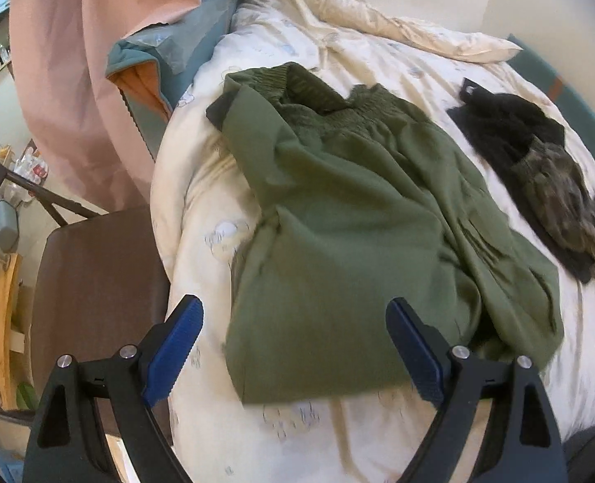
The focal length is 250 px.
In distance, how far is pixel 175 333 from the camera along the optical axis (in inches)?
3.17

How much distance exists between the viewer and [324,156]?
0.247 metres

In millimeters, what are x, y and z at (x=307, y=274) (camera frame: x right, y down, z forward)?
(8, 25, 188)

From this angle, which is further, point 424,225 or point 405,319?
point 424,225

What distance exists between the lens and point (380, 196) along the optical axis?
0.668ft

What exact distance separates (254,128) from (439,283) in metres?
0.222

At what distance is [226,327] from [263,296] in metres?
0.068

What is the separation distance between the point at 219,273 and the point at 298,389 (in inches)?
5.26

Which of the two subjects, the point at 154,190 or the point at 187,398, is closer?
the point at 187,398

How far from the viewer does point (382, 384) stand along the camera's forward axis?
0.528 ft

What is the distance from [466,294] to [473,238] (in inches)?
2.74

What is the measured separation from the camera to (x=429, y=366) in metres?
0.066

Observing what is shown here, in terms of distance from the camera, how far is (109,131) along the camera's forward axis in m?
0.352

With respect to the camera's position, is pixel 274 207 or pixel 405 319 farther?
pixel 274 207

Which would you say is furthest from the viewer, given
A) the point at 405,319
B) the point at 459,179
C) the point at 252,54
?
the point at 252,54

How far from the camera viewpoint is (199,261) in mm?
244

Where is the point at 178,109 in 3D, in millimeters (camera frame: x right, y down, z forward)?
(-139, -154, 243)

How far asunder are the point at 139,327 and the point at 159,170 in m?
0.202

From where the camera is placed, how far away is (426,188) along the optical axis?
0.249 meters

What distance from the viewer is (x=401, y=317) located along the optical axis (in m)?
0.091

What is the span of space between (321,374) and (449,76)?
77.6 cm

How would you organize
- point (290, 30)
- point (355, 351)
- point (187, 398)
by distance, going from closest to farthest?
point (355, 351) → point (187, 398) → point (290, 30)

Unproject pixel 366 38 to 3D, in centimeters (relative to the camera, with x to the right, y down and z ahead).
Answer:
(22.6, -64.5, 59.0)
